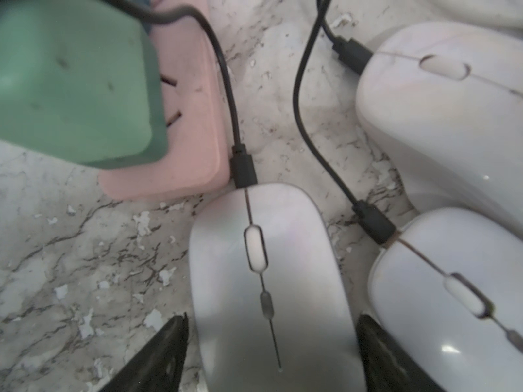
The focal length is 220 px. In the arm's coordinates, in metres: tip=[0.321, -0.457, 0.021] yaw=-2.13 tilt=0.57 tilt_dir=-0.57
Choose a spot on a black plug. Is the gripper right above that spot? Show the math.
Black plug: pixel (244, 168)
Going straight down, the gripper lands at: (267, 324)
Error right in the image ≈ -0.010 m
Error up in the image ≈ 0.063 m
Image right, in the arm's axes = (cos(yaw), sin(yaw)) = (cos(-2.13), sin(-2.13)) = (-0.531, -0.848)
Image up, in the arm's axes = (-sin(yaw), cos(yaw)) = (0.848, -0.531)
Move = error right · image right + error up · image up = -0.010 · (-0.531, -0.848) + 0.063 · (0.848, -0.531) = (0.059, -0.025) m
New position = tip + move = (0.321, -0.457) + (0.059, -0.025) = (0.380, -0.482) m
Length of the move = √(0.059² + (-0.025)²) = 0.064 m
Lined up (within 0.02 m)? 0.064 ≥ 0.02, so no
